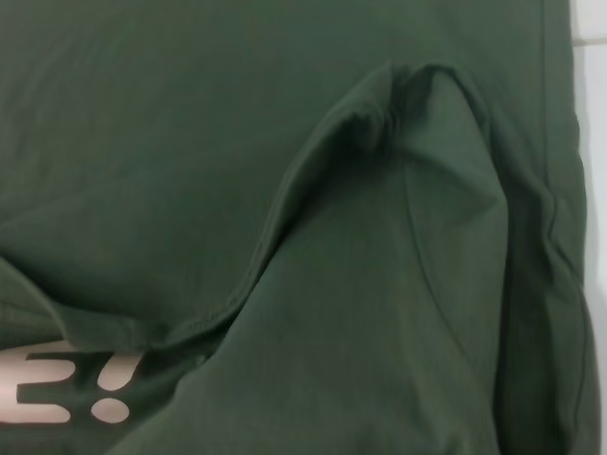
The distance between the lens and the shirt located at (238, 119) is 0.320 m.
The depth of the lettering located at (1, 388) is 0.275 m.
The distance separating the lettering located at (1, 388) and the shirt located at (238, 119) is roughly 0.156 m.
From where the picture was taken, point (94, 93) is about 0.363 m away.
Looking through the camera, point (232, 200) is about 0.295 m away.
